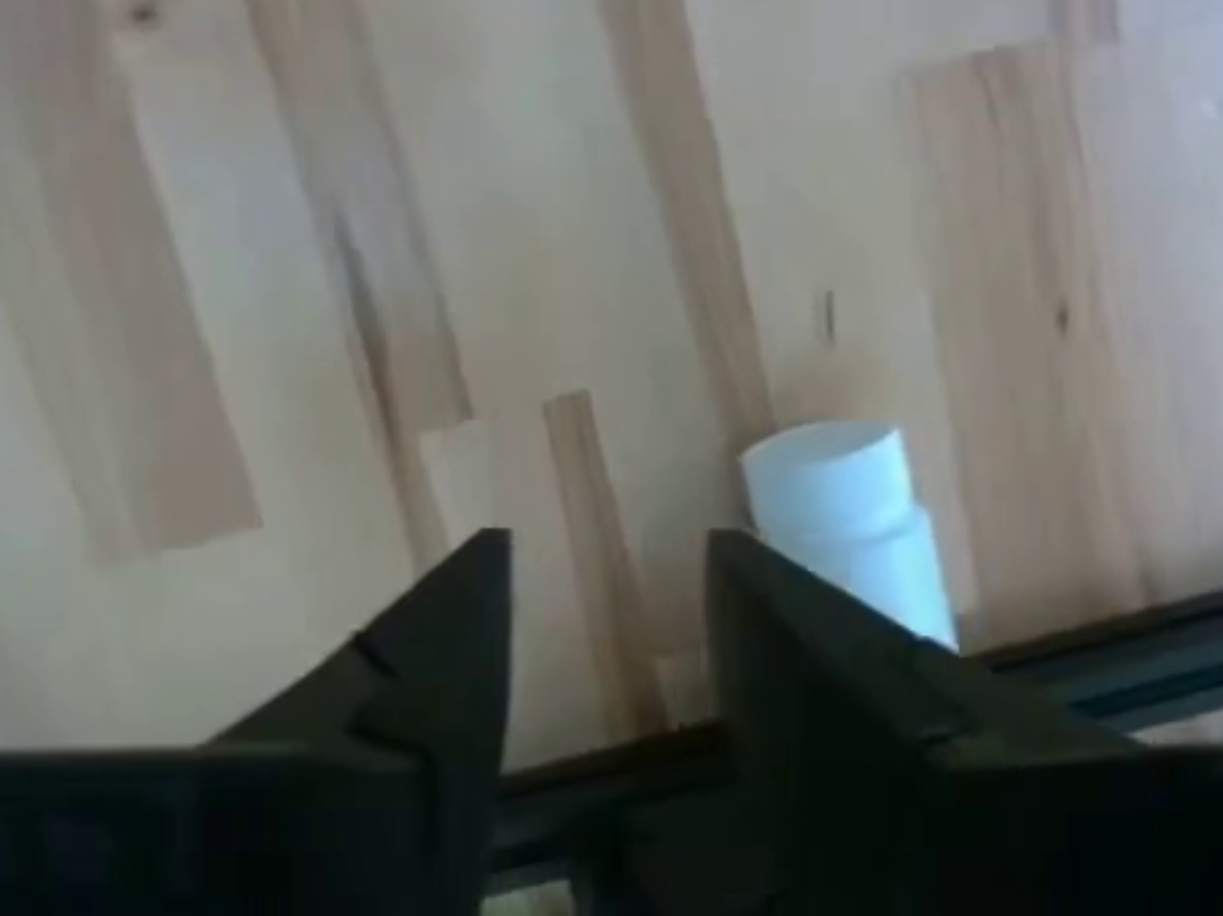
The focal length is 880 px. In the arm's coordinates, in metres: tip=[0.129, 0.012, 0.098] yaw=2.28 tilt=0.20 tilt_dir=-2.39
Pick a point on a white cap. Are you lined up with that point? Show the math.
White cap: pixel (828, 470)
Where the gripper would land: (591, 427)
Gap right in the image ~ 0.054 m
Gap up in the image ~ -0.005 m
Image right, in the arm's axes = (cos(yaw), sin(yaw)) = (cos(2.28), sin(2.28)) = (-0.651, 0.759)
Image up, in the arm's axes = (-sin(yaw), cos(yaw)) = (-0.759, -0.651)
Move = gap right * image right + gap up * image up = 0.054 * (-0.651, 0.759) + (-0.005) * (-0.759, -0.651) = (-0.031, 0.044) m
New position = tip + move = (0.129, 0.012) + (-0.031, 0.044) = (0.098, 0.056) m
Distance to move = sqrt((-0.031)**2 + 0.044**2) = 0.054 m
Lined up (within 0.02 m)? 0.054 >= 0.02, so no
